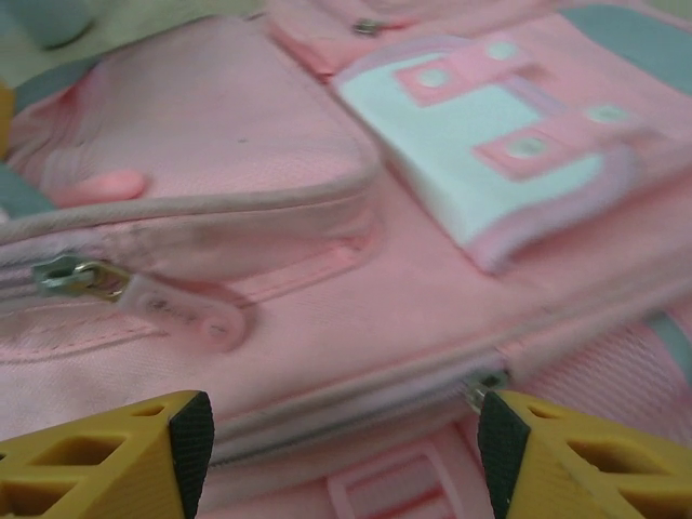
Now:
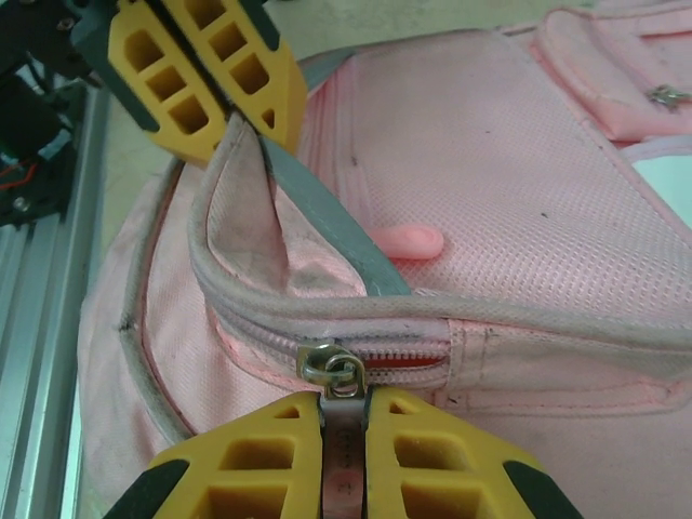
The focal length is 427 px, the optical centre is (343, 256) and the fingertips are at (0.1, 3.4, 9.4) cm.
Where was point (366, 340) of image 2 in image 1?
[14, 268]
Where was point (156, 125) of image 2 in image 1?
out of view
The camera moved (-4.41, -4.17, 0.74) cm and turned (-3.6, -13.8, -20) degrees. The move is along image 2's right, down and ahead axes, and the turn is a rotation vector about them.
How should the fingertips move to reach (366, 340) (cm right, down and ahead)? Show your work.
Same point in image 1: (14, 268)
Lens distortion: small
Corrected for the turn = (14, 268) rotated by (3.6, 13.8, 20) degrees = (169, 159)
Disparity in x = 169 − 366 = -197 px
Pixels from centre = 169 − 343 = -174 px
Depth = (focal length × move right − pixels from centre × move ahead) ÷ disparity = (427 × (-4.41) − (-174) × 0.74) ÷ (-197) = (-1883.07 − (-128.76)) ÷ (-197) = -1754.31 ÷ (-197) = 8.9 cm
Right of the camera = (x − centre x) × depth ÷ focal length = (366 − 343) × 8.9 ÷ 427 = 0.5 cm
Down from the camera = (y − centre y) × depth ÷ focal length = (340 − 256) × 8.9 ÷ 427 = 1.8 cm
From the fingertips = (right, down, depth) − fingertips = (0.5, 1.8, 8.9) − (0.1, 3.4, 9.4) = (0.4, -1.6, -0.5) cm
Would the fingertips close on that exact spot? maybe
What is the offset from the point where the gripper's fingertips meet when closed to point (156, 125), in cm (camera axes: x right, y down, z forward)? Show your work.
Same point in image 1: out of view, so can't triangulate
Depth ≈ 13.8 cm
Right of the camera = (x − centre x) × depth ÷ focal length = (156 − 343) × 13.8 ÷ 427 = -6.0 cm
Down from the camera = (y − centre y) × depth ÷ focal length = (125 − 256) × 13.8 ÷ 427 = -4.2 cm
From the fingertips = (right, down, depth) − fingertips = (-6.0, -4.2, 13.8) − (0.1, 3.4, 9.4) = (-6.1, -7.6, 4.4) cm
Would the fingertips close on that exact spot? no
